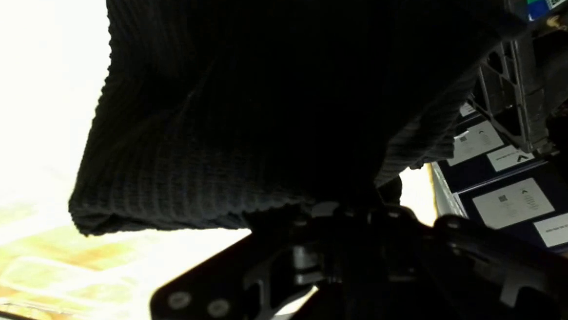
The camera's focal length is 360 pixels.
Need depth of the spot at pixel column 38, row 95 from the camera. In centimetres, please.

25.7cm

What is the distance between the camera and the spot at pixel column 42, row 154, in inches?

11.8in

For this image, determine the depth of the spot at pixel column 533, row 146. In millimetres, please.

617mm

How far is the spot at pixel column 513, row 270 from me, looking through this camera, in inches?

4.0in

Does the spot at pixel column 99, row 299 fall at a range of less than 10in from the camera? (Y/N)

N

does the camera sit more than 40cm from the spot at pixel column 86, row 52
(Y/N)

N

